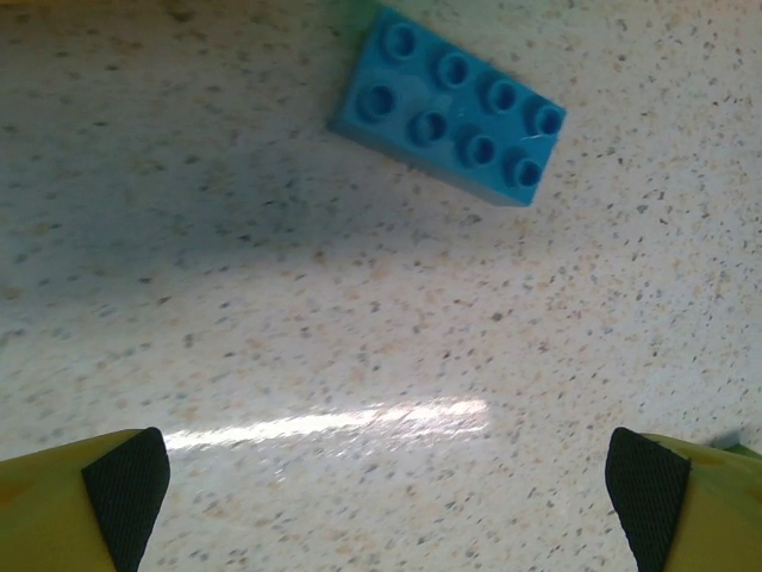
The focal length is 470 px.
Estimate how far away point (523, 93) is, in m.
0.13
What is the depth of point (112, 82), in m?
0.12
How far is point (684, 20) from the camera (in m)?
0.17
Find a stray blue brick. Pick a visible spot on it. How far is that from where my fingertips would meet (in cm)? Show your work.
Where the fingertips would meet: at (387, 455), depth ≈ 9.3 cm
Stray blue brick: at (447, 107), depth ≈ 12.9 cm
Ahead = object depth − fingertip depth = 12.9 − 9.3 = 3.6 cm
Right of the fingertips ≈ 1.7 cm
Down from the fingertips ≈ -8.4 cm
Distance = √(ahead² + right² + down²) = √(3.6² + 1.7² + (-8.4)²) = 9.3 cm
